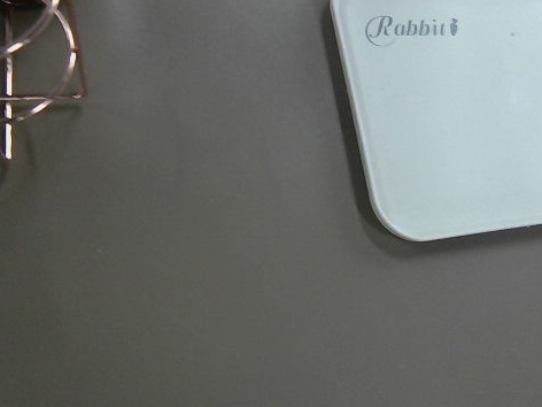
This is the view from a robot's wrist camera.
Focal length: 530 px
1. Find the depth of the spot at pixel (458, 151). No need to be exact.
0.40 metres.
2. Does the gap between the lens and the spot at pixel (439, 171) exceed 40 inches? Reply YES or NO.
NO
